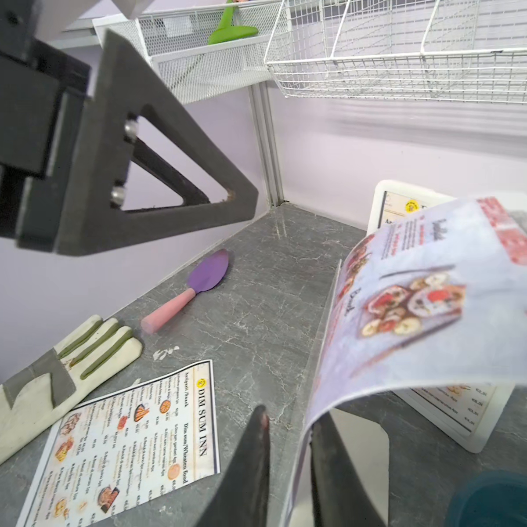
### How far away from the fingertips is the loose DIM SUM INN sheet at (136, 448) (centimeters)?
About 34.0 centimeters.

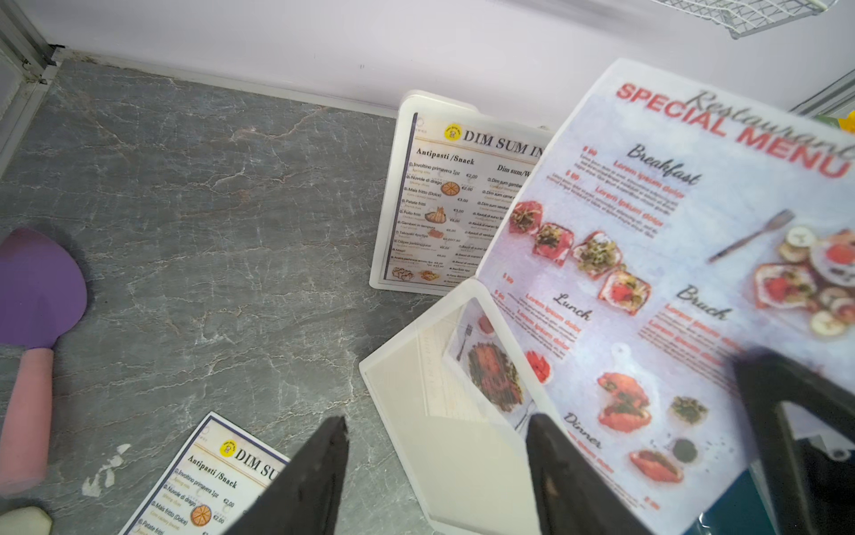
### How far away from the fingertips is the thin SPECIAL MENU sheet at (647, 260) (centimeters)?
About 11.6 centimeters.

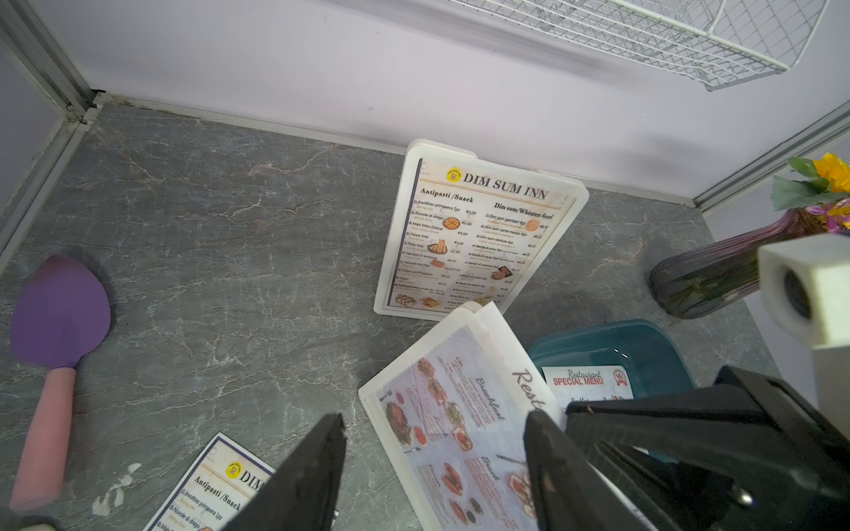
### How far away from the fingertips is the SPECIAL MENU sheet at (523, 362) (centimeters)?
About 8.4 centimeters.

